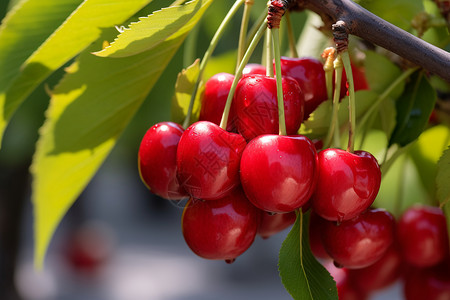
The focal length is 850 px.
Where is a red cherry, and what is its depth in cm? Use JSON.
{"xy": [161, 160], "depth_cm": 27.0}
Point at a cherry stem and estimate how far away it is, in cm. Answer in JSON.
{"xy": [240, 73], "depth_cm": 26.2}
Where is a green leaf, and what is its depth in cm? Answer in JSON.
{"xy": [325, 110], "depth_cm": 27.4}
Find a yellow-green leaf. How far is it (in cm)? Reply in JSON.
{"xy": [186, 94], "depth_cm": 27.8}
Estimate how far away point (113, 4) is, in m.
0.277
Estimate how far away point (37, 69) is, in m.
0.291
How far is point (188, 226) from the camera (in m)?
0.269
